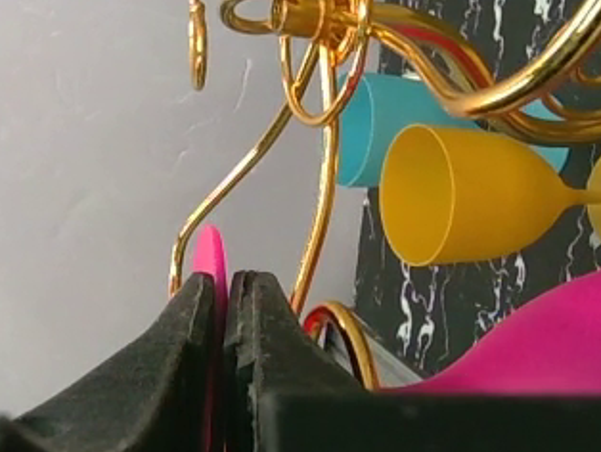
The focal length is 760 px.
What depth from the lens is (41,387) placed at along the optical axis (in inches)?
32.18

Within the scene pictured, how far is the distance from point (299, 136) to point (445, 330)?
0.919 ft

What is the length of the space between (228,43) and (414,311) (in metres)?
0.339

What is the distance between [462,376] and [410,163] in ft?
1.024

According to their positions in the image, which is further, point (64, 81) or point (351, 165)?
point (64, 81)

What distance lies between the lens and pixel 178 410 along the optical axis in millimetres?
85

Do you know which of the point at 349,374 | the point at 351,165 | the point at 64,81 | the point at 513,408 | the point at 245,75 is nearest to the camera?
the point at 513,408

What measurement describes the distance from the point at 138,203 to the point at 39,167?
0.111 meters

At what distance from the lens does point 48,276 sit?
78.9cm

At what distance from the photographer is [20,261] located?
2.539ft

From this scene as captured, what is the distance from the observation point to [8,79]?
723mm

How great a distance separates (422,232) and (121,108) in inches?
16.61

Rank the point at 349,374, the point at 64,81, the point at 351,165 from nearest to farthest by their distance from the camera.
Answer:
the point at 349,374, the point at 351,165, the point at 64,81

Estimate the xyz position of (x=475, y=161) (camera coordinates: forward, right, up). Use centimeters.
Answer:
(41.7, 9.6, 3.5)

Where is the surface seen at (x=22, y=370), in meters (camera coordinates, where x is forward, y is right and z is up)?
(0.804, -0.301, -0.156)

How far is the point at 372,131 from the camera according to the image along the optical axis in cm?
49.3

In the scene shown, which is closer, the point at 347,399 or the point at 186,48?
the point at 347,399

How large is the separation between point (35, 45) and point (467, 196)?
1.637 feet

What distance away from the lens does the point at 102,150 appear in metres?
0.775

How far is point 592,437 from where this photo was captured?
0.034m

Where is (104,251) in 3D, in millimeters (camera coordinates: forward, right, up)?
(804, -211, -27)

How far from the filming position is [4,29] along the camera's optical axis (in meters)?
0.711

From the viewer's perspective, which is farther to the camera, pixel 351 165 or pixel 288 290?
pixel 288 290
